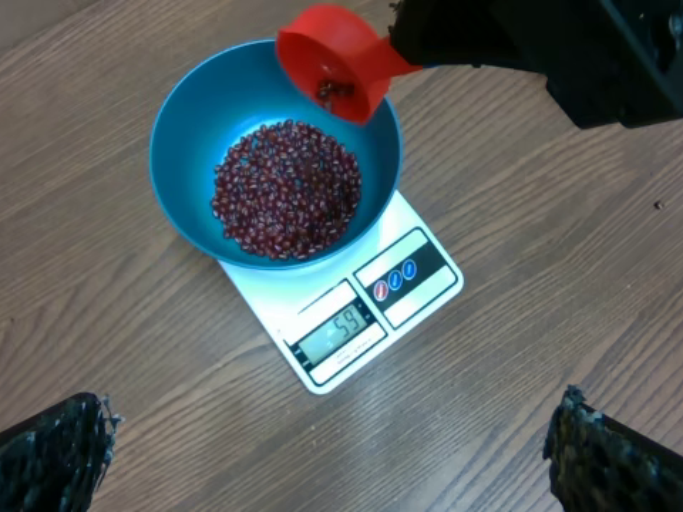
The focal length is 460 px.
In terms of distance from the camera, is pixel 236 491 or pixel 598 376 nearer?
pixel 236 491

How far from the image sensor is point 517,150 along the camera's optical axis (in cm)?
42.2

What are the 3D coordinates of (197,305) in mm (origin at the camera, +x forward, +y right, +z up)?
(377, -118, -40)

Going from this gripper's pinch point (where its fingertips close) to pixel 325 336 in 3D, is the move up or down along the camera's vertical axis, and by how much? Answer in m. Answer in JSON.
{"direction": "down", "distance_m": 0.028}

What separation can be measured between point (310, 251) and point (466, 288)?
0.453 feet

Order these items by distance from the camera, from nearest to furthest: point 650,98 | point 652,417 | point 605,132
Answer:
point 650,98, point 652,417, point 605,132

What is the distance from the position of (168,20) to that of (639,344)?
1.703ft

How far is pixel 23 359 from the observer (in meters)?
0.362

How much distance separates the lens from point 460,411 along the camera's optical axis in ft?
1.185

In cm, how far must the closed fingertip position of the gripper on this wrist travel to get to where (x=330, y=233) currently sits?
25.6

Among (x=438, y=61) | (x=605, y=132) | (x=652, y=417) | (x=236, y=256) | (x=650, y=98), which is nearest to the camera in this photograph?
(x=650, y=98)

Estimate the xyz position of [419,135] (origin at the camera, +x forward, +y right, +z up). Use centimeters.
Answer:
(42.3, 7.0, 11.0)

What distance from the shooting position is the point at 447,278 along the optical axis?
1.221 feet

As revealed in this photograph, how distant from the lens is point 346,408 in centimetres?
35.9

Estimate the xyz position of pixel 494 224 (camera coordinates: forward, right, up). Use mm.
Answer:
(403, 132, 28)

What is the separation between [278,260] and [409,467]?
0.185 metres

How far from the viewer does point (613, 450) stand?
0.251ft

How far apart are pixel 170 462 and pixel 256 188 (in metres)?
0.218

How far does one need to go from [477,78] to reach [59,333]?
17.01 inches

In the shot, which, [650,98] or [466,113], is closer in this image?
[650,98]

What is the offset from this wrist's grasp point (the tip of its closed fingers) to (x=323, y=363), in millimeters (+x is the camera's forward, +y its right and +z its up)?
(256, -11, -47)

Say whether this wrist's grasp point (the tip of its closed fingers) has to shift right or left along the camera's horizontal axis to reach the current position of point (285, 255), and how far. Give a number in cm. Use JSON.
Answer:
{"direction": "left", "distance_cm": 3.9}

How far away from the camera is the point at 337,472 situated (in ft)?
1.137

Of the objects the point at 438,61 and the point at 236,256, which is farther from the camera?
the point at 236,256

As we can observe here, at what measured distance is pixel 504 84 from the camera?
440 mm

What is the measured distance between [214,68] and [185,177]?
79 millimetres

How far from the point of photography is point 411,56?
7.01 inches
